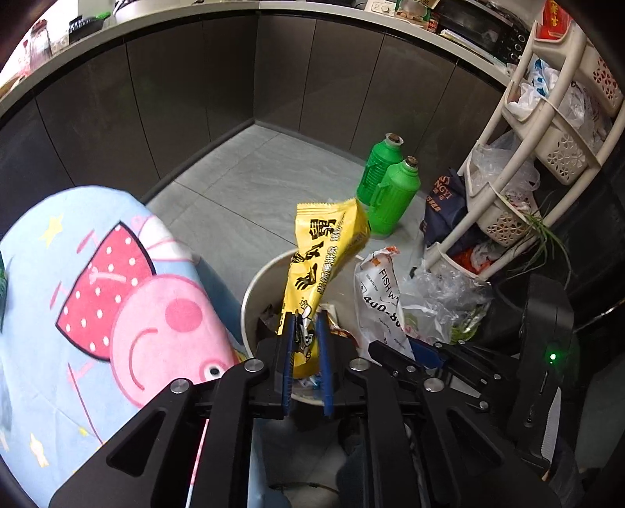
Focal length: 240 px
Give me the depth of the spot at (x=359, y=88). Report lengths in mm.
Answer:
Somewhere near 835 mm.
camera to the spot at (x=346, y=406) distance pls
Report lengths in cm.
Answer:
It's roughly 6.3 cm from the lens.
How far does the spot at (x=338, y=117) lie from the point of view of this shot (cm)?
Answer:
Looks like 101.1 cm.
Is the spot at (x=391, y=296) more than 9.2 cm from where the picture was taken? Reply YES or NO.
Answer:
YES
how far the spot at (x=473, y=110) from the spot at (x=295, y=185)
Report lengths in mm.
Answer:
Estimated: 867 mm.
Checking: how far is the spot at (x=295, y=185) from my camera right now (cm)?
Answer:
The depth is 103.6 cm.
